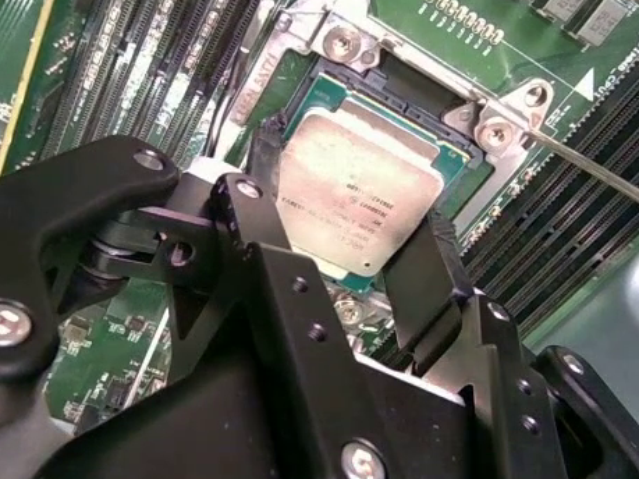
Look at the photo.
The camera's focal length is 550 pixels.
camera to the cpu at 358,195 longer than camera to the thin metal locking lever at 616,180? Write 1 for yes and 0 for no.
1

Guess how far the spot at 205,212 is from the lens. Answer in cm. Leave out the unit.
11.4

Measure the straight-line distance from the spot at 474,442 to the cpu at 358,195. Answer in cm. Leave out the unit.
7.5

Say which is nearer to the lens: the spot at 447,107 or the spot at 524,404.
spot at 524,404

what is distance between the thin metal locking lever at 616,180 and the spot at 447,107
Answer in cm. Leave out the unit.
4.5

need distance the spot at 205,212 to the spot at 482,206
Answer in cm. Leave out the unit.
8.3

